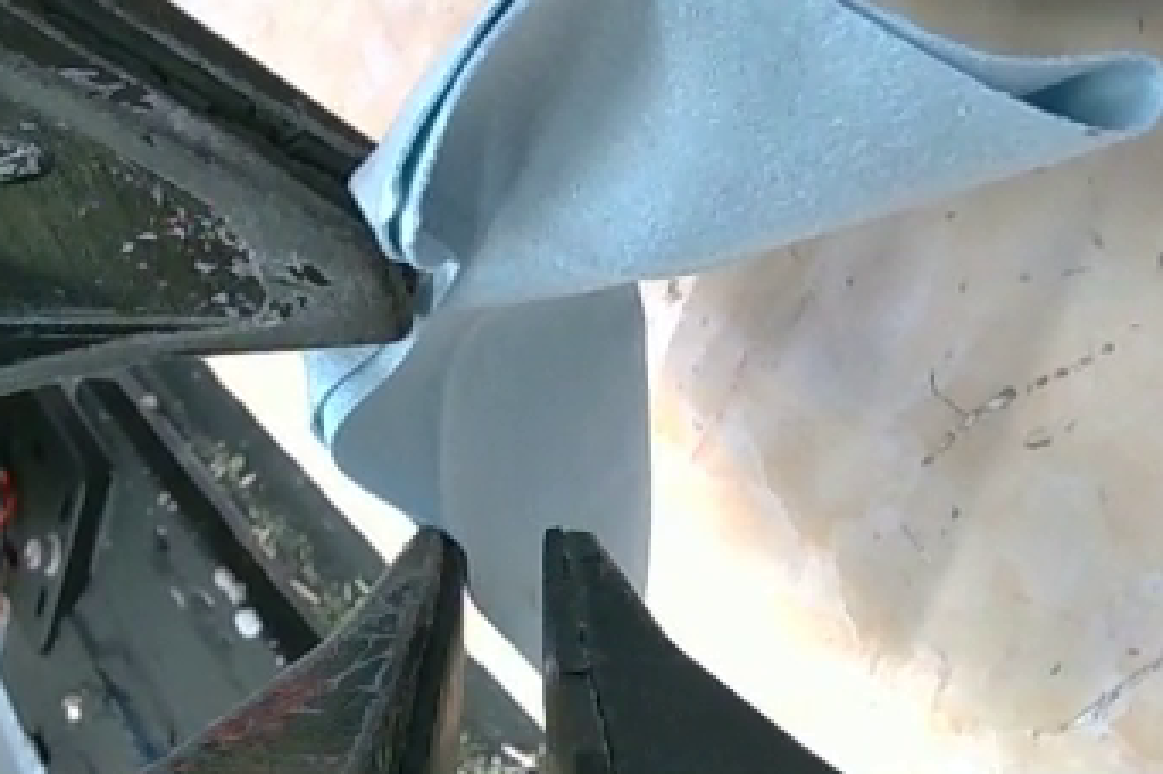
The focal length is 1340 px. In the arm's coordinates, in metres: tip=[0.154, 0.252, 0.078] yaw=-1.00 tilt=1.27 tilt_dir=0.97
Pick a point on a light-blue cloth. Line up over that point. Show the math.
Light-blue cloth: at (666, 103)
Spot straight below the gripper: (895, 575)
Error right in the image: about 0.049 m, ignoring height (the point only appears left of the landing spot because of the viewpoint)
Error up in the image: about 0.032 m
Image right, in the arm's axes = (cos(yaw), sin(yaw)) = (cos(-1.00), sin(-1.00)) = (0.540, -0.841)
Image up, in the arm's axes = (-sin(yaw), cos(yaw)) = (0.841, 0.540)
Move = error right * image right + error up * image up = 0.049 * (0.540, -0.841) + 0.032 * (0.841, 0.540) = (0.053, -0.024) m
Target = tip + move = (0.154, 0.252) + (0.053, -0.024) = (0.207, 0.228) m
Length of the move = sqrt(0.053^2 + (-0.024)^2) = 0.058 m
Lined up already (within 0.02 m)? 0.058 >= 0.02, so no
